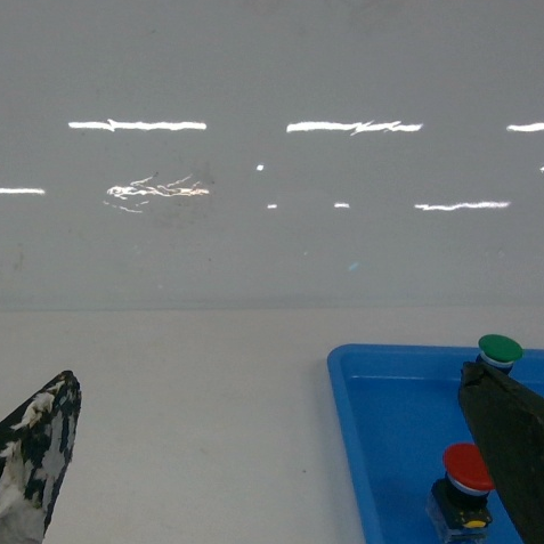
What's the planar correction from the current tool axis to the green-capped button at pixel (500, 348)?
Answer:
24.5 cm right, 20.7 cm down
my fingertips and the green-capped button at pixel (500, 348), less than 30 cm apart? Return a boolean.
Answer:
False
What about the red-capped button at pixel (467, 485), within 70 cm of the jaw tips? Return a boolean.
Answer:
True
